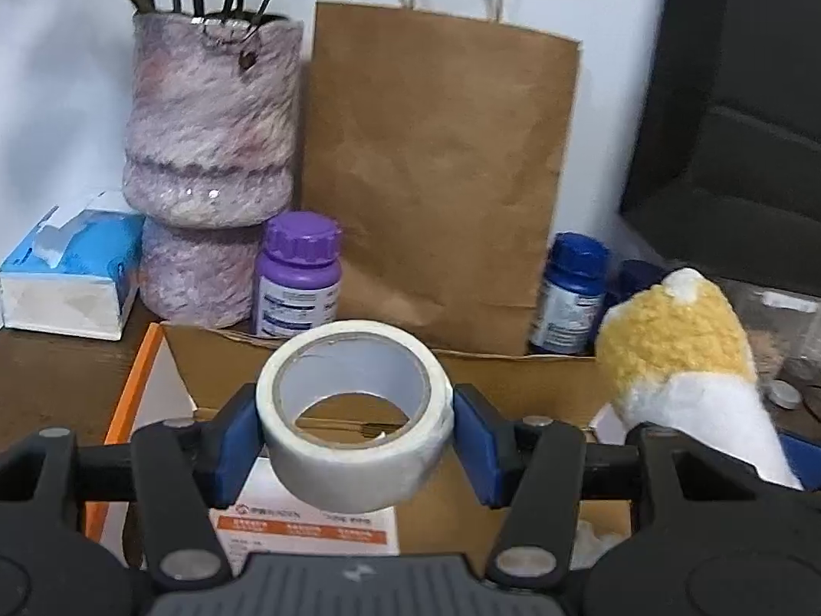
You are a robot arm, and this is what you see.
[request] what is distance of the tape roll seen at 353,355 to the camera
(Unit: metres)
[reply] About 0.160 metres.
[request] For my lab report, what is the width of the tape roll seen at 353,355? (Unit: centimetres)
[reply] About 4.6 centimetres.
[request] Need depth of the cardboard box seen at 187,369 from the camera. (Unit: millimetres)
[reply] About 335 millimetres.
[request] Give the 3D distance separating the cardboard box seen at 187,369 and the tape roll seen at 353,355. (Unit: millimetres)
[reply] About 208 millimetres.
